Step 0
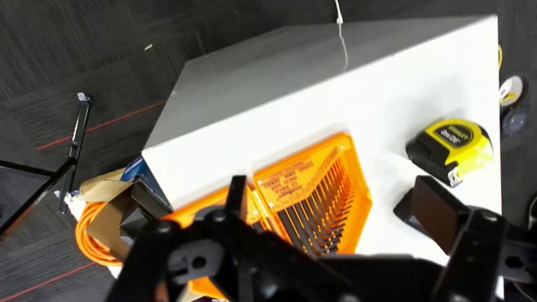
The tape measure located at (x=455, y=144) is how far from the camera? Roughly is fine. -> roughly 36 centimetres
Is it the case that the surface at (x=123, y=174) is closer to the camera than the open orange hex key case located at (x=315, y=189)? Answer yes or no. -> no
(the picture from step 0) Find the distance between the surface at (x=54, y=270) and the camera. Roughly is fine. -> roughly 156 centimetres
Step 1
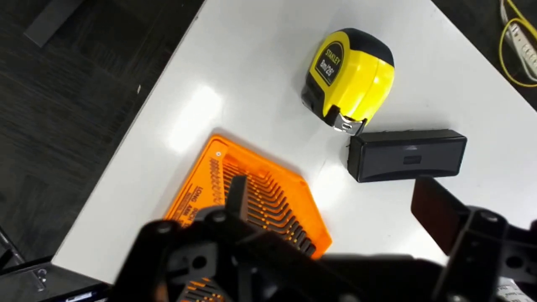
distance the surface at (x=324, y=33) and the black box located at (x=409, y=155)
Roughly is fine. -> roughly 16 centimetres
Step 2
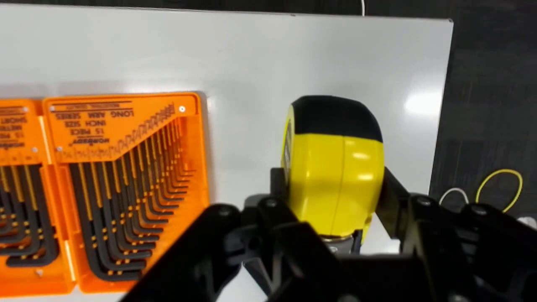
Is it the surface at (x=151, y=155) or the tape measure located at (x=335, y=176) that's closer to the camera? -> the tape measure located at (x=335, y=176)
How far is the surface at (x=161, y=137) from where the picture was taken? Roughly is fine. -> roughly 27 centimetres
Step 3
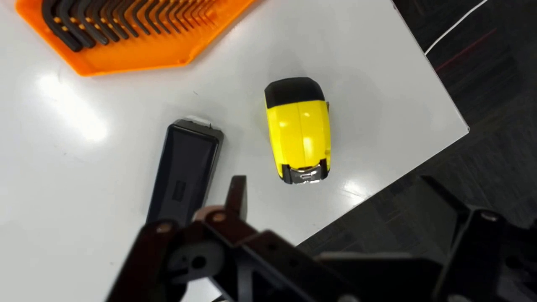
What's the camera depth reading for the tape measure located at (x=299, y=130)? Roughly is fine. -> roughly 22 centimetres
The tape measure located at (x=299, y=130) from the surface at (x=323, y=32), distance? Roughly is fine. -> roughly 11 centimetres
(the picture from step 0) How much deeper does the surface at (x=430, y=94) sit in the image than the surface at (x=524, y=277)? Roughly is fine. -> roughly 28 centimetres
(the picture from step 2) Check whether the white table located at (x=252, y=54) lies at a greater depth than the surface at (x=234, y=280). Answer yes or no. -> no
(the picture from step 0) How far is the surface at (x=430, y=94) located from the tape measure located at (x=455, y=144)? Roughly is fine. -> roughly 8 centimetres
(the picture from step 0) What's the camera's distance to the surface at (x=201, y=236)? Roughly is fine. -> roughly 11 centimetres
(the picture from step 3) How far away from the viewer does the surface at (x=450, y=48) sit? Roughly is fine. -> roughly 130 centimetres
